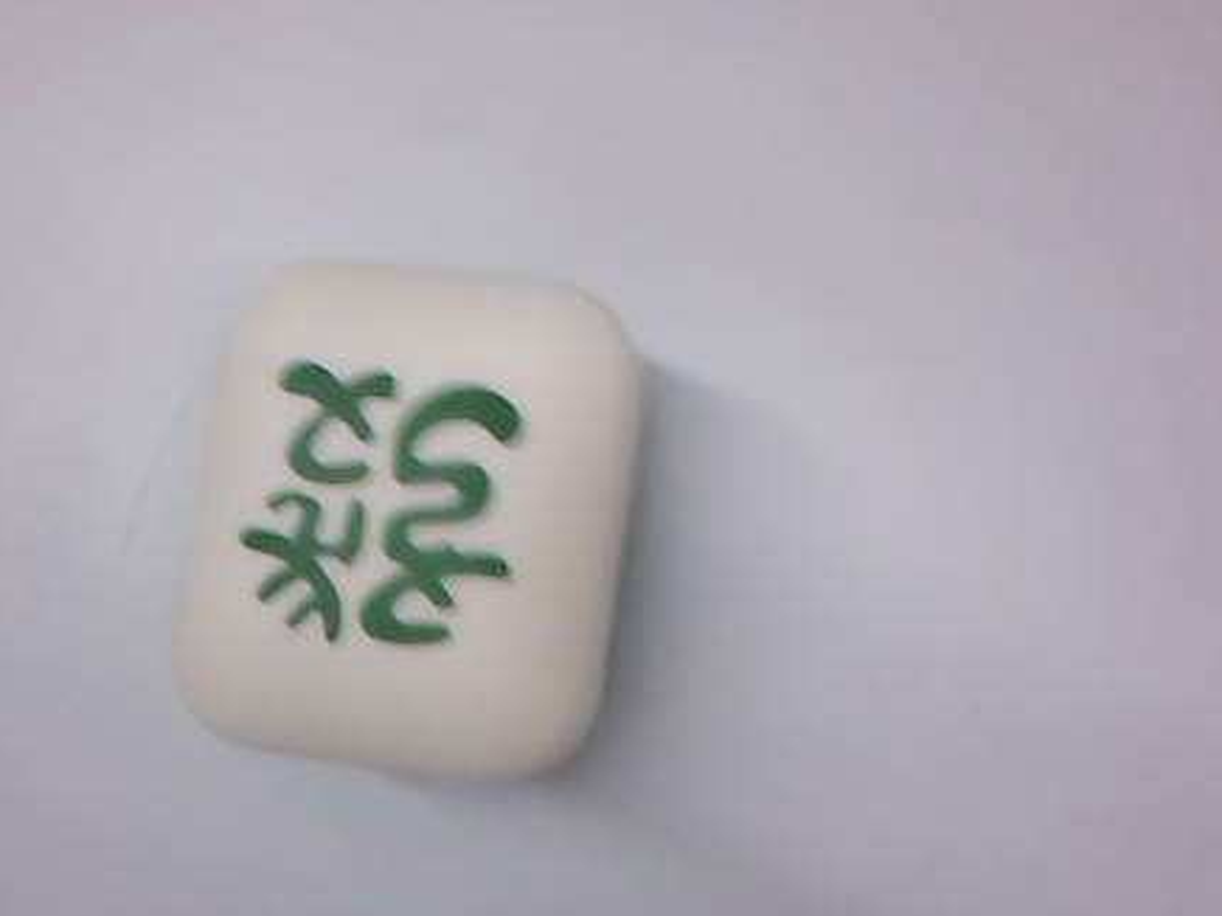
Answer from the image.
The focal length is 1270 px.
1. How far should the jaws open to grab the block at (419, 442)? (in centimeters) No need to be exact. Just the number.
9
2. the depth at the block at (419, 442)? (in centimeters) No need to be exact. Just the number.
25
